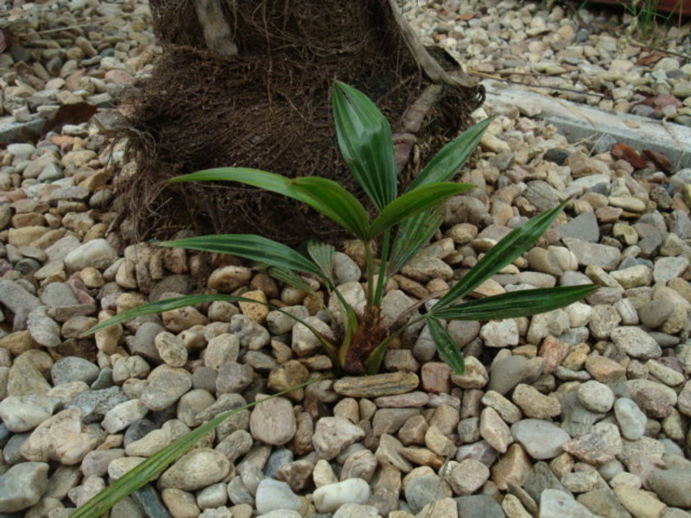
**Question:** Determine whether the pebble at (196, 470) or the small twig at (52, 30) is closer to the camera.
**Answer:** I'd say the pebble.

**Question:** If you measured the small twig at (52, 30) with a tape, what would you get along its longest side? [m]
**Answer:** Maybe 0.118m.

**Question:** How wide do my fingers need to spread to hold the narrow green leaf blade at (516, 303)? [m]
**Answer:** It measures about 0.019m.

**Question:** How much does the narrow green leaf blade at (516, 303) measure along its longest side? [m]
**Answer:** Maybe 0.125m.

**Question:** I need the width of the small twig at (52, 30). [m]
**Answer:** Something like 0.006m.

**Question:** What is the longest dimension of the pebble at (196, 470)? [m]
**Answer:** About 0.055m, I think.

